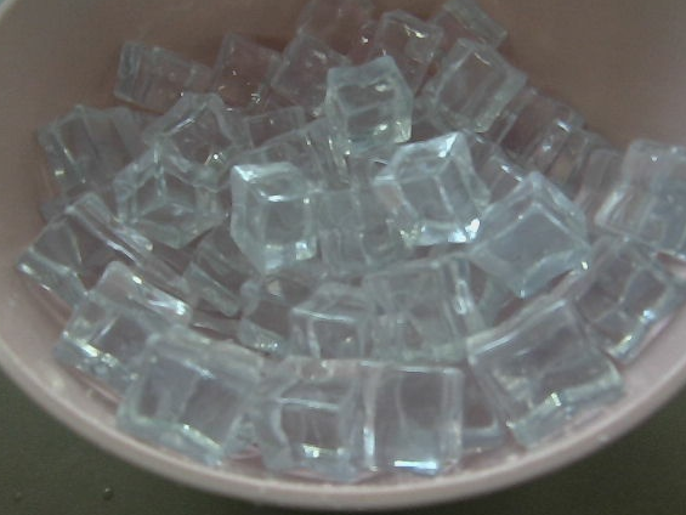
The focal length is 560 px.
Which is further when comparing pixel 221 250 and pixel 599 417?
pixel 221 250

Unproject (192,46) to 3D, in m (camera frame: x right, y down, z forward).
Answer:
(-0.055, -0.077, 0.206)

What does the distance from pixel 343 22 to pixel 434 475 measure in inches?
6.52

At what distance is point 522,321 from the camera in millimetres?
119

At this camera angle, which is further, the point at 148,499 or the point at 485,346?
the point at 148,499

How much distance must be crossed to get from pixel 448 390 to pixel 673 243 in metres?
0.065

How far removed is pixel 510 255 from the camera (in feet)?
0.475

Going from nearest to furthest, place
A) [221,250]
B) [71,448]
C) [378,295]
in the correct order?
[378,295] < [221,250] < [71,448]

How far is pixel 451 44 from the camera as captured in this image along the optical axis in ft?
0.655

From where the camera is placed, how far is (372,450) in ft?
0.377

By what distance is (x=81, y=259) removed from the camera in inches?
5.83

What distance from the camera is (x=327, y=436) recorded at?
0.380ft

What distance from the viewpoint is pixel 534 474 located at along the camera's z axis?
0.095m

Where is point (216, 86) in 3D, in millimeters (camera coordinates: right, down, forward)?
(-45, -61, 202)

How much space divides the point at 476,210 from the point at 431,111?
5.6 centimetres

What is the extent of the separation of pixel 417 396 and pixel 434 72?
0.122 meters

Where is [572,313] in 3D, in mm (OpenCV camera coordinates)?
(47, 11, 115)

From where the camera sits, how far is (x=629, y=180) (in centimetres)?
14.4

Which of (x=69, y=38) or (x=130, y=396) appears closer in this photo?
(x=130, y=396)

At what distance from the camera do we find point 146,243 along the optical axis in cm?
15.9

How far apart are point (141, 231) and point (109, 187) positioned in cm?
1.7

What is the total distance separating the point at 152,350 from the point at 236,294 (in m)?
0.057

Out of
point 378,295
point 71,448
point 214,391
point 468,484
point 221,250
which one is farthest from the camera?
point 71,448
